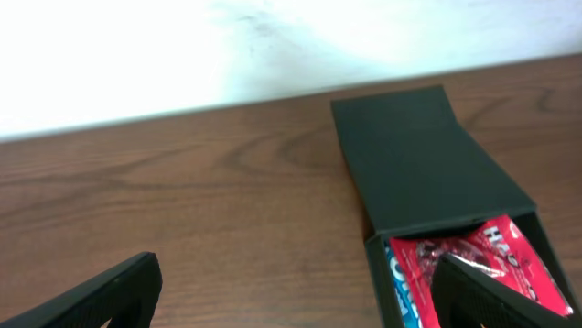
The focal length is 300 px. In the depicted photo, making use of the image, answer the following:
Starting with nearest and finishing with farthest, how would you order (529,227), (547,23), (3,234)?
1. (529,227)
2. (3,234)
3. (547,23)

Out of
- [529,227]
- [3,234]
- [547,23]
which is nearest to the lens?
[529,227]

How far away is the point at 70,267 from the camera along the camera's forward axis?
42.3 cm

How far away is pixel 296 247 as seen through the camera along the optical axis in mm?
423

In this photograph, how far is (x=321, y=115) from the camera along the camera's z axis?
50.3 centimetres

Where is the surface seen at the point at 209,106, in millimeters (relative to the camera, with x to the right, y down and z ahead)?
(-148, -103, 539)

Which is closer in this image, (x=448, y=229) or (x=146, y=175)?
(x=448, y=229)

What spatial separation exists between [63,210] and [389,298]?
0.487 metres

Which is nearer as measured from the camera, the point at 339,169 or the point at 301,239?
the point at 301,239

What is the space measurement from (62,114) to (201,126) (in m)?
0.244

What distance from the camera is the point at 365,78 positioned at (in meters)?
0.537

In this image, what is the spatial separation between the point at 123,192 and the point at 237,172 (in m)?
0.178

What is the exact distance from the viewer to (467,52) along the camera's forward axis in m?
0.513

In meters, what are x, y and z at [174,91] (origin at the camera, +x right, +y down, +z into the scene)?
(-0.197, -0.123, 0.502)

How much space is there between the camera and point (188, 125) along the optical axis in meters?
0.505

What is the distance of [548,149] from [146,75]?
64.9 centimetres

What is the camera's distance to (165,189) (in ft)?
1.518

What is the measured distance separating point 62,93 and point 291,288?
18.39 inches

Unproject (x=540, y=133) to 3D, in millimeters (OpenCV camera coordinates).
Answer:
(409, -50, 478)

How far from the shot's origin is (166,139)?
0.496 m

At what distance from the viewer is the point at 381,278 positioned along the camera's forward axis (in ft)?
1.241

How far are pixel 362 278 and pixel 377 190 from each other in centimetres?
12.3

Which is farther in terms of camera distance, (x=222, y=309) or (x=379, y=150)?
(x=379, y=150)
